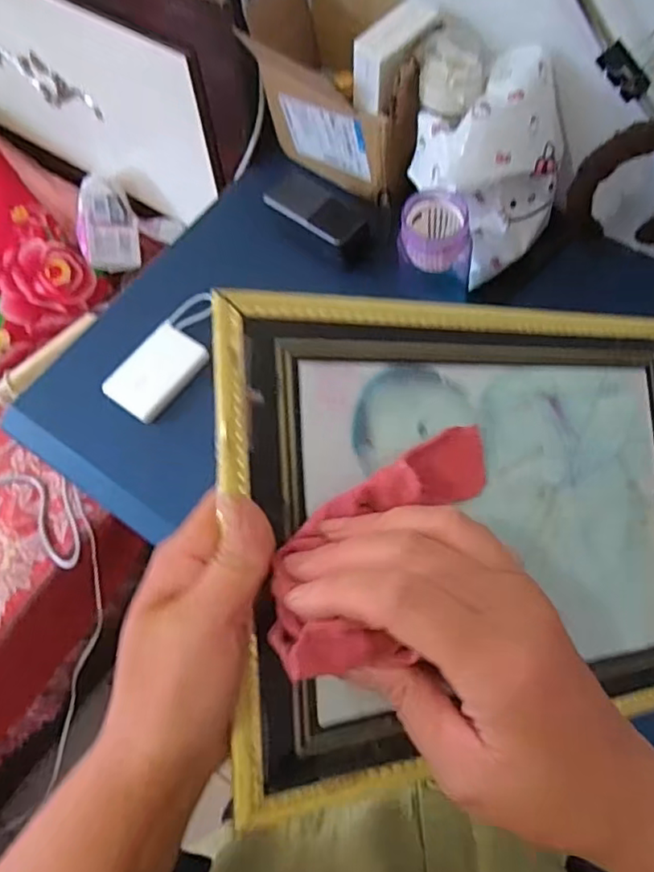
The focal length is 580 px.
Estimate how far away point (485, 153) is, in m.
0.554
